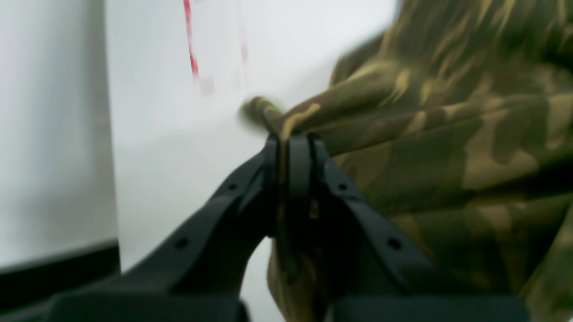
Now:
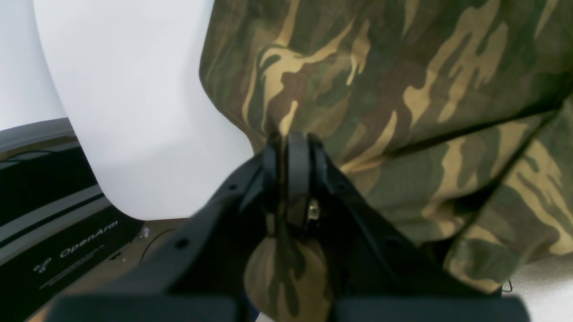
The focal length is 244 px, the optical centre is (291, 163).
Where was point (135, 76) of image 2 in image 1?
hidden
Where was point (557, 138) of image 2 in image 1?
out of view
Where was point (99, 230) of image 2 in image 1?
out of view
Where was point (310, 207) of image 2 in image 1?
moved
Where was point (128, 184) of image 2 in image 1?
out of view
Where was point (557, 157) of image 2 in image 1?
out of view
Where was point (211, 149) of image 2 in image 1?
out of view
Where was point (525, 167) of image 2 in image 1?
out of view
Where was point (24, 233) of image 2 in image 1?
out of view
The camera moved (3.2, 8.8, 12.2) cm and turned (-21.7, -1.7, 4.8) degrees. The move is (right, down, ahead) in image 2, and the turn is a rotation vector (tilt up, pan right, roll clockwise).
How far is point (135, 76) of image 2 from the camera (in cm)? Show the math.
In image 1: hidden, so can't triangulate
Depth ~ 22.3 cm
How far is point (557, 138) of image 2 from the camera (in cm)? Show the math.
In image 1: out of view, so can't triangulate
Depth ~ 13.8 cm
